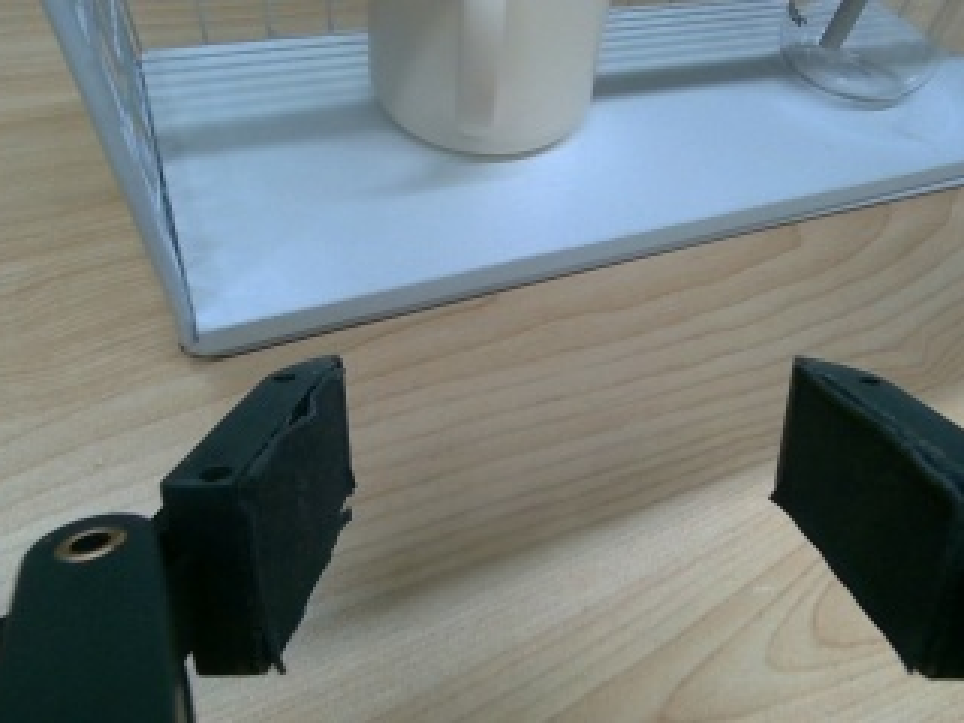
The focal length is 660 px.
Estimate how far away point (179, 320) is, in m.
0.173
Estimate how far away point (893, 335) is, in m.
0.230
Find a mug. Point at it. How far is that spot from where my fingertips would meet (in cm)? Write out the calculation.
Where the fingertips would meet: at (556, 405), depth ≈ 11.4 cm
Mug: at (480, 64), depth ≈ 17.7 cm
Ahead = object depth - fingertip depth = 17.7 - 11.4 = 6.3 cm
Right of the fingertips ≈ -1.5 cm
Down from the fingertips ≈ -8.8 cm
Distance = √(ahead² + right² + down²) = √(6.3² + (-1.5)² + (-8.8)²) = 10.9 cm
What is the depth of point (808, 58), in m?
0.295
